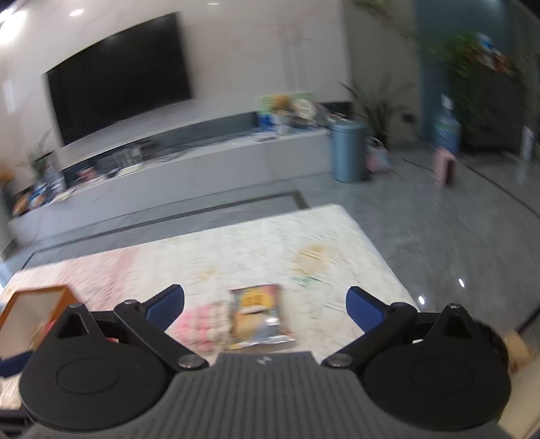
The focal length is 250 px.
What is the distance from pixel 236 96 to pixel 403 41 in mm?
1510

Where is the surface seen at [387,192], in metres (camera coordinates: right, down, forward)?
(0.759, -0.224, 1.461)

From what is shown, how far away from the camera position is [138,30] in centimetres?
114.2

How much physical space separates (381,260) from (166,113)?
175.0 centimetres

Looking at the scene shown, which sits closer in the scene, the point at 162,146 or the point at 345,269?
the point at 345,269

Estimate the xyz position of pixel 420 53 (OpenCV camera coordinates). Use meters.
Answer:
(1.337, -1.528, 1.508)

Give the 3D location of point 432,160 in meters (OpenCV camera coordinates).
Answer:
(1.428, -0.582, 1.794)

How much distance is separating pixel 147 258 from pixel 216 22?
1.663 m

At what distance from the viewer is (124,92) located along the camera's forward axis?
1373mm

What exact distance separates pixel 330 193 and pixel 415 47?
1.610m

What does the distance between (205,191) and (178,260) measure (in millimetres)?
1265

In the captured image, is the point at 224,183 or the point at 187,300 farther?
the point at 224,183

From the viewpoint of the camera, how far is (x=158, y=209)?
5.610 ft

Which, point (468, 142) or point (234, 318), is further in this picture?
point (468, 142)

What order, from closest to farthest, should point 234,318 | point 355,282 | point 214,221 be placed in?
point 234,318 < point 355,282 < point 214,221

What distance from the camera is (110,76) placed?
4.203 feet

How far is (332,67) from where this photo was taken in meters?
1.584

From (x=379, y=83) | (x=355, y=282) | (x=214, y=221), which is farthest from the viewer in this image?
(x=379, y=83)

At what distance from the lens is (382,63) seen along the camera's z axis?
1577 mm

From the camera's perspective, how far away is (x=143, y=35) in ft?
3.859

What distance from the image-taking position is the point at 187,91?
147.1 centimetres

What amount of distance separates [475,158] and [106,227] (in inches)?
129.04

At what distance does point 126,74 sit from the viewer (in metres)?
1.307
